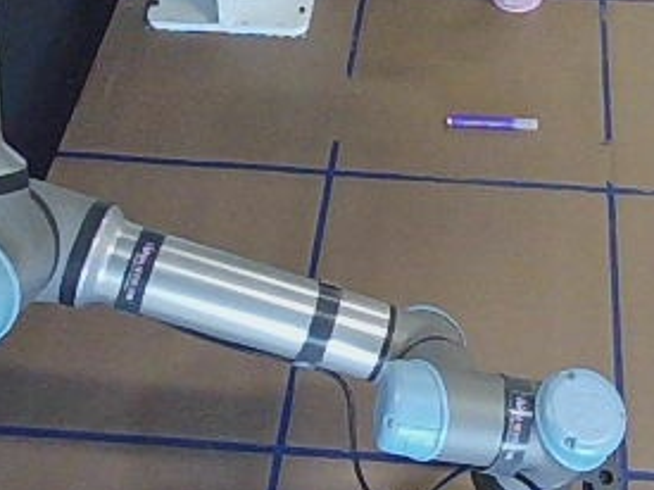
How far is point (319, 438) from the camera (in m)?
1.03
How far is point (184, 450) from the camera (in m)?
1.02
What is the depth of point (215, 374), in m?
1.08
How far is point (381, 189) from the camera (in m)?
1.23
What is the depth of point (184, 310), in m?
0.76
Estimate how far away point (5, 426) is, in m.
1.04
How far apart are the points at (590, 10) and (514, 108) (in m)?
0.25
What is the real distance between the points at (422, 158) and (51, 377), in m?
0.56
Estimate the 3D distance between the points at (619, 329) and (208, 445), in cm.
52.0
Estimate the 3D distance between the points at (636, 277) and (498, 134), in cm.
30.0
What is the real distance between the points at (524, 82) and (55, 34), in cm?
78.4
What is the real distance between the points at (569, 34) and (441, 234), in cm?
43.6
